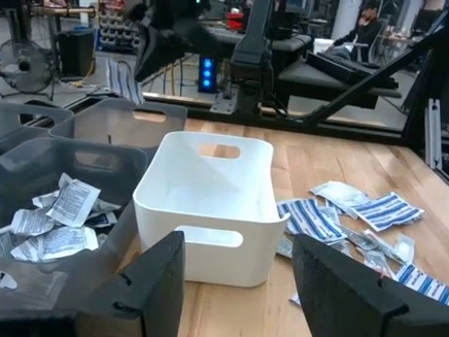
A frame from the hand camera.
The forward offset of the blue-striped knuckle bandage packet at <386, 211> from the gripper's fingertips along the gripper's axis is 13.0 inches.
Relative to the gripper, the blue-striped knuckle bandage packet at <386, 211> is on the right.
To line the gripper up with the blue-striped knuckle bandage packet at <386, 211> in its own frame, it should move 9.2 inches to the right and 5.3 inches down.
